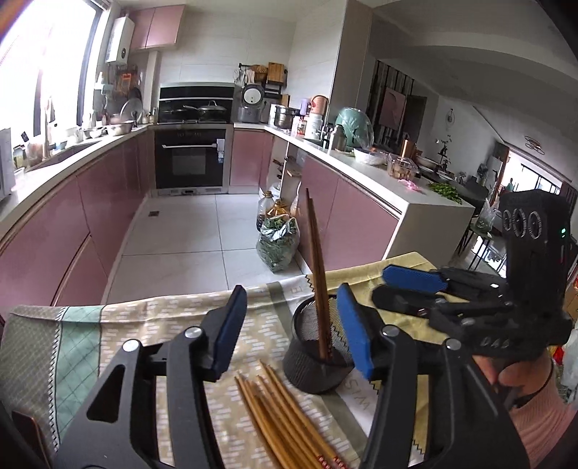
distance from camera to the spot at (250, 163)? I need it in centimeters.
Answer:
229.2 centimeters.
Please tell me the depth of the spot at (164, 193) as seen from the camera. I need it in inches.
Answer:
The camera is 82.5 inches from the spot at (164, 193).
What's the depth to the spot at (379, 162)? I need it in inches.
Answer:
It's 39.2 inches away.
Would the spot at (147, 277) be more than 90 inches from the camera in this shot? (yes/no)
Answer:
No.
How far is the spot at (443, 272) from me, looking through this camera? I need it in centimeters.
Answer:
I'd say 16.2 centimeters.
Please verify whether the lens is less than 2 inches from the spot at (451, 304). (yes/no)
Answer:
No.
